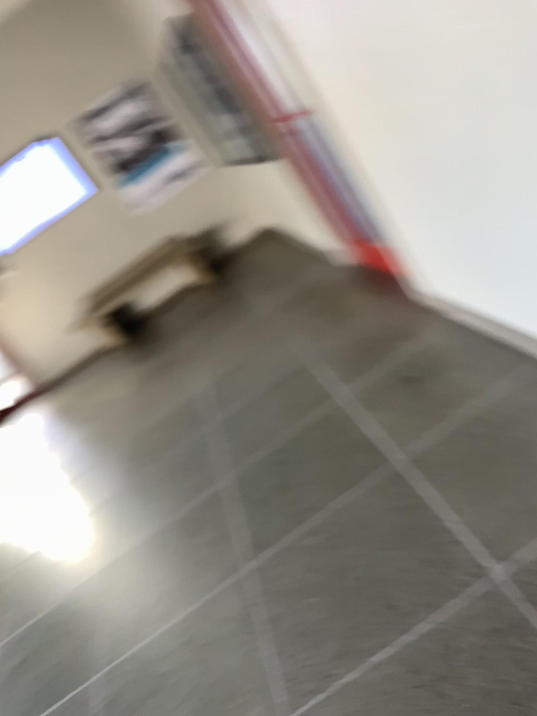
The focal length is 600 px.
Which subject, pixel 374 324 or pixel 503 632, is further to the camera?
pixel 374 324

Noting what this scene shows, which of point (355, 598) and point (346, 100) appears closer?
point (355, 598)

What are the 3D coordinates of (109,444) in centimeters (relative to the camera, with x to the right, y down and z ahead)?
(-116, 64, 435)

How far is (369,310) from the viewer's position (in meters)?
3.49

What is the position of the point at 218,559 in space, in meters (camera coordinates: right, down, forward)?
(-0.20, 0.80, 2.39)

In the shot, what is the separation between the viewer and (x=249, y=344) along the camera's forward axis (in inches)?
167

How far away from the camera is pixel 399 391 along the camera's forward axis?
2580mm

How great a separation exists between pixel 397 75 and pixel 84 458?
352 centimetres

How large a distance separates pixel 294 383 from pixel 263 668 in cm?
167

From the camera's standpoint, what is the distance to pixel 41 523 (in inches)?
150

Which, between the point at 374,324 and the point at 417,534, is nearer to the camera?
the point at 417,534

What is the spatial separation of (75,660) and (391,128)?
2.37 metres

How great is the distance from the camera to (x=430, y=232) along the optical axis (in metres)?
2.39

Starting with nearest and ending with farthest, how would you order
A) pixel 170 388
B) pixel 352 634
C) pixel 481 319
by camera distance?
1. pixel 352 634
2. pixel 481 319
3. pixel 170 388

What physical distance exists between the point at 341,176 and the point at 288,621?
6.64 feet

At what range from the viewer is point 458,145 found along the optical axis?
1737mm

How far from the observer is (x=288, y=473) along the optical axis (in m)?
2.59

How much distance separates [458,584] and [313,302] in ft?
8.88

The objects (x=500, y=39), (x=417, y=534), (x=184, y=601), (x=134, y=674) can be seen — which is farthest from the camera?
(x=184, y=601)

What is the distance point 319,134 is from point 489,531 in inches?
76.9

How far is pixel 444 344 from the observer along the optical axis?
2.68 m

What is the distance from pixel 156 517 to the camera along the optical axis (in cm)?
299

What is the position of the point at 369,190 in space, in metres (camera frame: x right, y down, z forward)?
(0.45, -0.75, 2.71)
